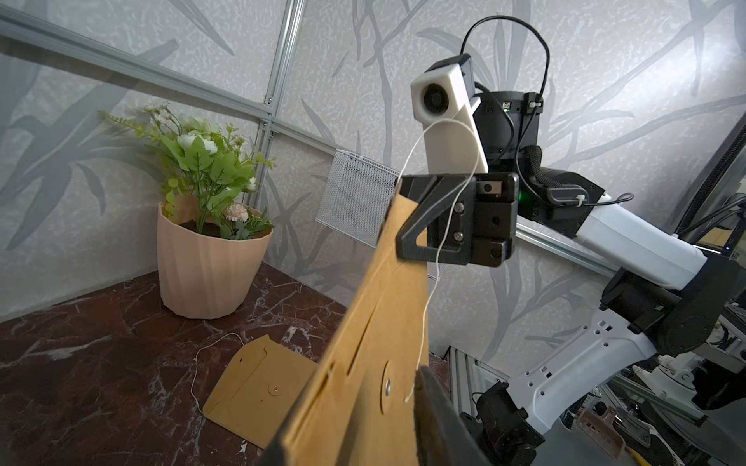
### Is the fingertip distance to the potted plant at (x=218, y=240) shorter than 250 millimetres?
no

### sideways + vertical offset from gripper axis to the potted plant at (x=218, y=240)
left by 259 millimetres, down by 124 millimetres

